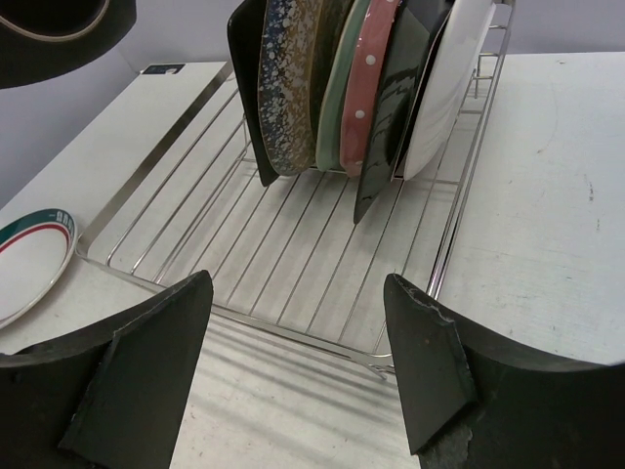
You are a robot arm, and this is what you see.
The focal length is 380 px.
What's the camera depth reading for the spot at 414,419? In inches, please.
4
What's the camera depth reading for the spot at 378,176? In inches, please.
13
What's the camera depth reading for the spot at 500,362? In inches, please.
3
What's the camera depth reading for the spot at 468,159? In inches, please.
15
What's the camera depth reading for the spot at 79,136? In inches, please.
29
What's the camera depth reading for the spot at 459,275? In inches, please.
13
